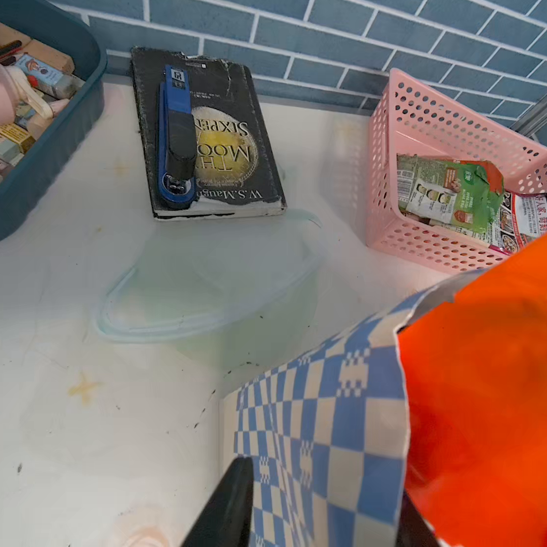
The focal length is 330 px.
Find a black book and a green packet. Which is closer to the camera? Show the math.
Black book: at (237, 173), depth ≈ 38.5 cm
Green packet: at (444, 191), depth ≈ 47.4 cm
Comparison: 38.5 < 47.4
Closer: black book
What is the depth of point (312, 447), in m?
0.104
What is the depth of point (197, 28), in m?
0.393
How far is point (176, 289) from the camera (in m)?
0.332
